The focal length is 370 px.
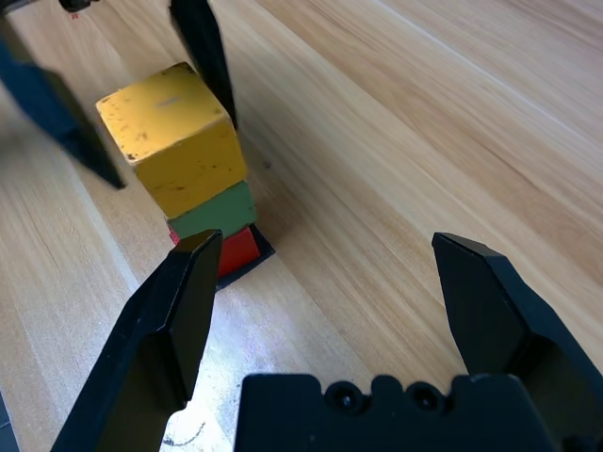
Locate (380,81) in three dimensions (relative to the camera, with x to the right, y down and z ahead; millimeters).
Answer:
(67, -117, 306)

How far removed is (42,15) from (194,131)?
376mm

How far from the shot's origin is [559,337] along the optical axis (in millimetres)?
77

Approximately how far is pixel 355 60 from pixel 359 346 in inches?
9.30

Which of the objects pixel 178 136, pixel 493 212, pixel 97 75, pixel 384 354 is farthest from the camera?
pixel 97 75

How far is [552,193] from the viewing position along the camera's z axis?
0.810ft

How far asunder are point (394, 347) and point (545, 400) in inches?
5.25

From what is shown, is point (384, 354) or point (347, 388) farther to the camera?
point (384, 354)

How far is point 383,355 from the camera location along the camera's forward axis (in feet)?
0.671

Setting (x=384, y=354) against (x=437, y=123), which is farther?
(x=437, y=123)

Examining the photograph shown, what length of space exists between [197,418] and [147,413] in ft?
0.453

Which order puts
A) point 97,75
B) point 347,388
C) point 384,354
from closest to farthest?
point 347,388, point 384,354, point 97,75

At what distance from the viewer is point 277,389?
60 millimetres

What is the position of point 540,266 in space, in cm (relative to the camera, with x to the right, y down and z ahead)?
(14.6, 2.6, 22.3)

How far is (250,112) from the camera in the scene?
0.299 meters

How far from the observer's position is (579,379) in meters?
0.069

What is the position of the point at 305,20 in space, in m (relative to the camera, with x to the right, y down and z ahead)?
(0.007, -0.191, 0.349)

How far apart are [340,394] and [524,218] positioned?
0.747ft

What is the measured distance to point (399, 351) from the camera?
20.5cm

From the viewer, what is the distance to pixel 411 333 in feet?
0.687

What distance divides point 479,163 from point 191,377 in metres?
0.243

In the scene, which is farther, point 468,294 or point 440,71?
point 440,71

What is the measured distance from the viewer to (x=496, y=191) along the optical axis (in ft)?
0.820
